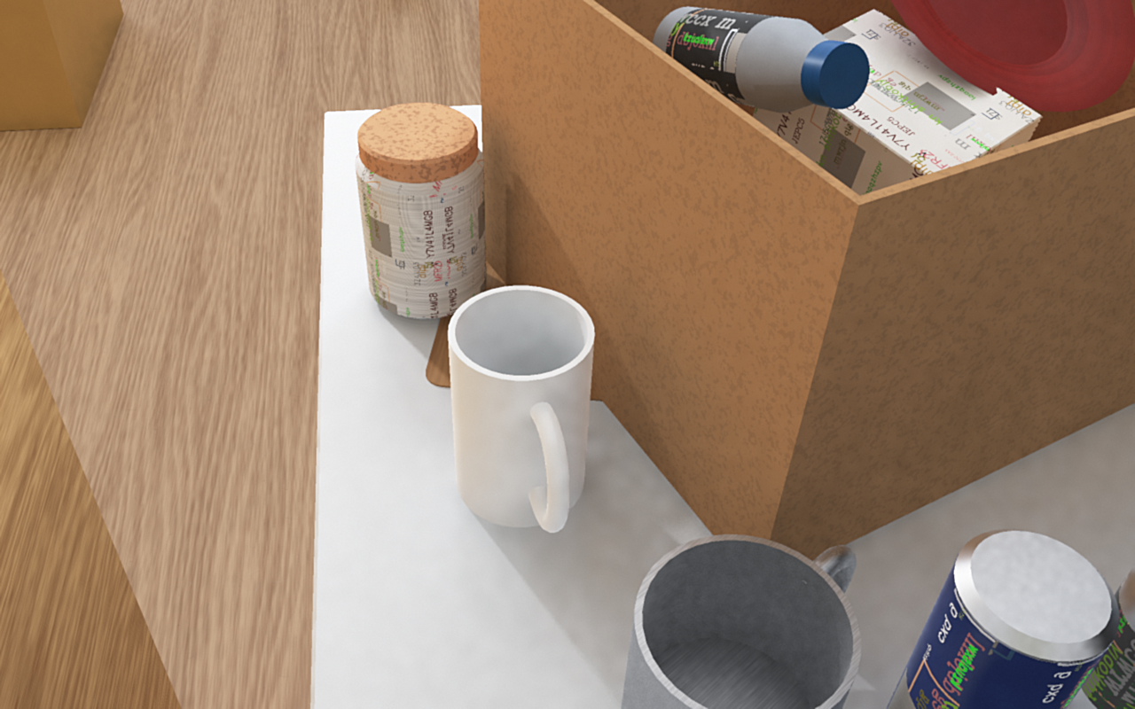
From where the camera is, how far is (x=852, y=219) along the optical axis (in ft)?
1.170

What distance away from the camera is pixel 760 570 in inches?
17.14

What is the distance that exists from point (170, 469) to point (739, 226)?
1.558 m

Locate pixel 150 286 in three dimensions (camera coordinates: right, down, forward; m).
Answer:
(-0.863, -0.140, 2.129)

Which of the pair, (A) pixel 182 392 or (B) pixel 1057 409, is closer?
(B) pixel 1057 409

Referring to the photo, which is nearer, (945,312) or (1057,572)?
(1057,572)

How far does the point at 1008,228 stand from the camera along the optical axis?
41.1 cm

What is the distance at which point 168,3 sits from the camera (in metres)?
3.161

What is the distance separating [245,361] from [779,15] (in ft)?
4.959

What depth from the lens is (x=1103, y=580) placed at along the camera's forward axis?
1.131 ft

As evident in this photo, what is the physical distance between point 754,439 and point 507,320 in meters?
0.138

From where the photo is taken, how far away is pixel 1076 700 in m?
0.452

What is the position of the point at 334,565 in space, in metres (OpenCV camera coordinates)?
(-0.113, 0.103, 0.500)

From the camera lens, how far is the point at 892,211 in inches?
14.32

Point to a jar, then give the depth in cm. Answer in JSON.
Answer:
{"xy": [422, 208], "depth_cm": 57.8}

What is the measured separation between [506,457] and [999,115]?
314mm

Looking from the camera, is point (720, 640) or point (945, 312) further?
point (720, 640)

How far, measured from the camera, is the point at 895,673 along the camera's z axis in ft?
1.534
